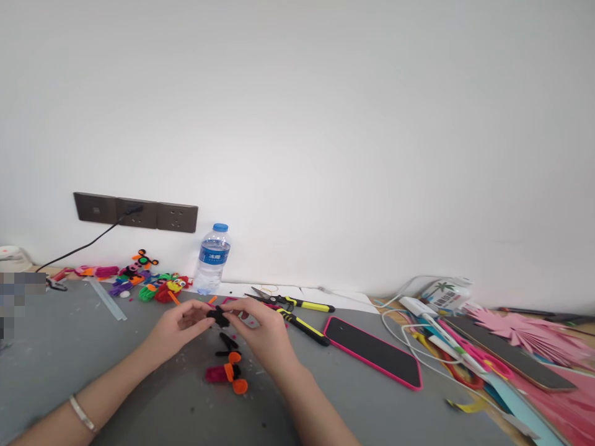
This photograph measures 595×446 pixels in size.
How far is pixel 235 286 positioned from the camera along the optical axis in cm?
47.0

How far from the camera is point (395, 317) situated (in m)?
0.58

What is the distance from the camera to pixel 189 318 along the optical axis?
29.3cm

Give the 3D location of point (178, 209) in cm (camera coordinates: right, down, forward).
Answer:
(-23.8, -3.6, 34.5)

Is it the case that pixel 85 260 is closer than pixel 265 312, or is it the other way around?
pixel 265 312

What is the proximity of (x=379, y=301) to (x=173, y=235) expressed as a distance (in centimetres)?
58.6

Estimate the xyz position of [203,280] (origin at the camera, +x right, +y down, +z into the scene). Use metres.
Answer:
(-0.205, 0.176, 0.395)

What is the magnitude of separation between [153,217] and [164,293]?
21.6cm

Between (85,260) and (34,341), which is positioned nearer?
(34,341)

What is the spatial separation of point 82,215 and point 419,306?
2.802ft

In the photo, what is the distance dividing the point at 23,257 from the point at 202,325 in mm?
517

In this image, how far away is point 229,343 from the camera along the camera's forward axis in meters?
0.32

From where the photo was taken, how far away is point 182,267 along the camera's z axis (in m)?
0.43

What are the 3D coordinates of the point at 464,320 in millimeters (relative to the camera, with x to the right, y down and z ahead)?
(379, 322, 655)

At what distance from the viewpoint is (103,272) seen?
32.7 centimetres

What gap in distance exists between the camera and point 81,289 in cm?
28.8

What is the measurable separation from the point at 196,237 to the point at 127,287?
0.693 feet

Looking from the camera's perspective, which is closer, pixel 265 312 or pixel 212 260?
pixel 265 312

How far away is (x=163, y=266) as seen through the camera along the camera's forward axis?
1.355ft

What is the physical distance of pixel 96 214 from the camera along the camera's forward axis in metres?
0.29

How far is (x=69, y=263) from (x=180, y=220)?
14.55 inches
